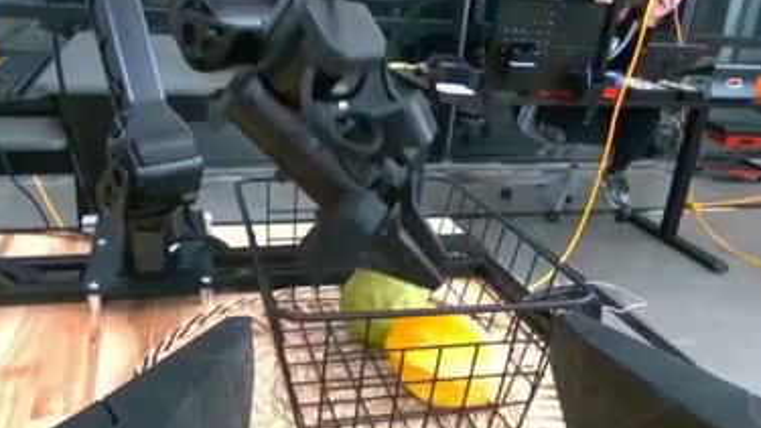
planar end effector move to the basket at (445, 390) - Right: 2.4 inches / down: 9.4 inches
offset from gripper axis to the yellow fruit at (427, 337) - Right: 1.9 inches / down: 8.4 inches
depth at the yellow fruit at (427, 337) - 20.8 inches
